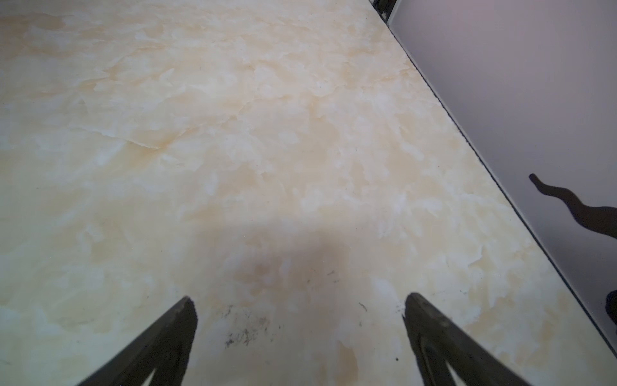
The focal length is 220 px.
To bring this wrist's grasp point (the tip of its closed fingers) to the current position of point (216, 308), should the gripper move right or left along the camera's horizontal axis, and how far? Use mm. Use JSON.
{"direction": "left", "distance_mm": 51}

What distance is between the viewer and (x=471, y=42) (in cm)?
29.0

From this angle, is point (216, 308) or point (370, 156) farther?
point (370, 156)

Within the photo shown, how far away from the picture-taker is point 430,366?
3.09 inches

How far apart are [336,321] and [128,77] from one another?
0.273 m

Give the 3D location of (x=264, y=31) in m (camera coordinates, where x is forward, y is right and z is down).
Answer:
(0.283, -0.045, -0.186)

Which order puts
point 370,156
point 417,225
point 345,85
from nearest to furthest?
point 417,225 < point 370,156 < point 345,85

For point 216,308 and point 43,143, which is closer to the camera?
point 216,308

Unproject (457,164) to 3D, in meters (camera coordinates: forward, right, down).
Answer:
(0.226, 0.166, -0.018)

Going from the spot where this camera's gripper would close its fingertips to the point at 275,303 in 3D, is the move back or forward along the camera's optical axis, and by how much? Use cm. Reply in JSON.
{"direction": "forward", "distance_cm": 4.7}

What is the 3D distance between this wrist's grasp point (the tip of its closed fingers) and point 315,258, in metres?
0.066

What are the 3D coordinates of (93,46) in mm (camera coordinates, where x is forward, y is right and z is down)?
(221, -212, -131)

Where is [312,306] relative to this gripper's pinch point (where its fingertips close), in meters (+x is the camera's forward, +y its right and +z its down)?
(0.050, 0.009, 0.026)

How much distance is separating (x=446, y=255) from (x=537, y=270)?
0.084m

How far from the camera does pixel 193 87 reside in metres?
0.218

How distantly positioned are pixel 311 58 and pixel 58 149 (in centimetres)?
25.7

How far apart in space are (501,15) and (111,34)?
44.7cm

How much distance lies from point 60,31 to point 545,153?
532 millimetres

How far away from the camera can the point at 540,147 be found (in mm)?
240

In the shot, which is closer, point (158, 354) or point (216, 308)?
point (158, 354)

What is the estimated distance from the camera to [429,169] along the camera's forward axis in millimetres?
218

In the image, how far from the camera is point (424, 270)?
16.8cm

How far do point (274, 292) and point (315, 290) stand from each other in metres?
0.028

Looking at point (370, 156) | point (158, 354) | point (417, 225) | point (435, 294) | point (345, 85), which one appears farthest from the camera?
point (345, 85)

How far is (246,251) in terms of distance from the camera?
0.503 feet

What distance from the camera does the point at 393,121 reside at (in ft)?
0.796

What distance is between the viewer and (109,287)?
13.1 centimetres
